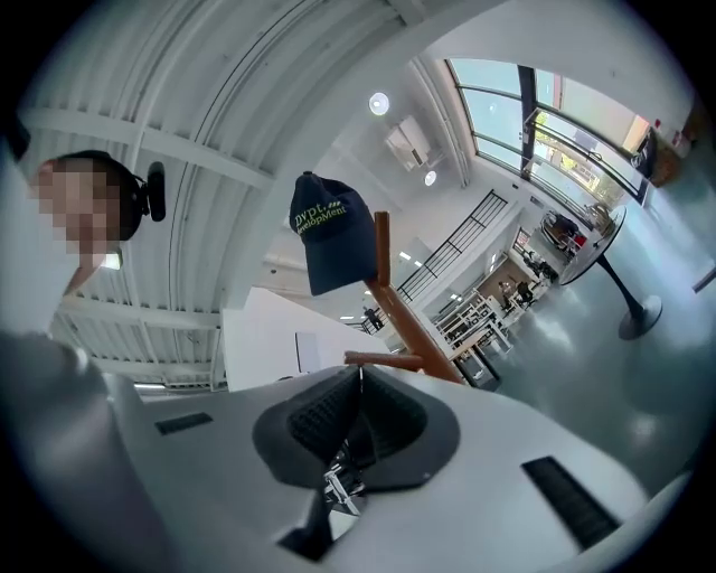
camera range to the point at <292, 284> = 666 cm
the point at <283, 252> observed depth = 554 cm
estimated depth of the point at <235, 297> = 162 cm
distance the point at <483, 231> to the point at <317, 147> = 622 cm
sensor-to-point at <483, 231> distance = 500 cm
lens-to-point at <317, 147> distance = 101 cm
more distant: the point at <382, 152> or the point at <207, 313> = The point at <382, 152>
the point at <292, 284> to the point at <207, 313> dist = 488 cm
